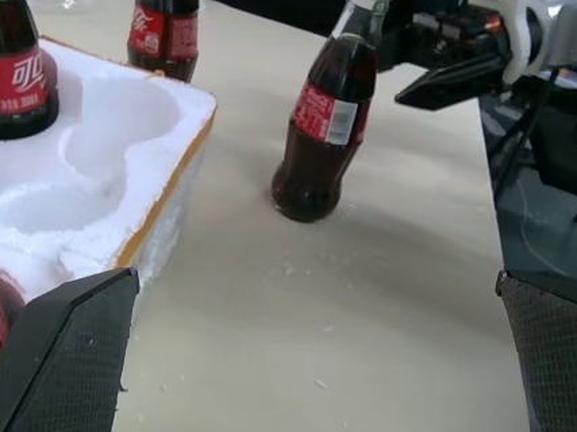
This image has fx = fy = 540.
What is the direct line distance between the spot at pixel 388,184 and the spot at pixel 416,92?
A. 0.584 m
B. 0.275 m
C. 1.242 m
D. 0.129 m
D.

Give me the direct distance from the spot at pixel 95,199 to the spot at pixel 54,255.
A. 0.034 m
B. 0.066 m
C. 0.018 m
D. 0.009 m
B.

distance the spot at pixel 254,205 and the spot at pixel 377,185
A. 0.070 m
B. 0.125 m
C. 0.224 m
B.

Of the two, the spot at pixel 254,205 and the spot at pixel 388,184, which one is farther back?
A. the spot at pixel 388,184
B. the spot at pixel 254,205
A.

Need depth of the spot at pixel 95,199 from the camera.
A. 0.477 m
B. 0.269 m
B.

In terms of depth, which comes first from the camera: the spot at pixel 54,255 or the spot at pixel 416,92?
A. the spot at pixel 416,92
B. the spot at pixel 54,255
B.

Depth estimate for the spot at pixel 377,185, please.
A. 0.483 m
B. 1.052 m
A.

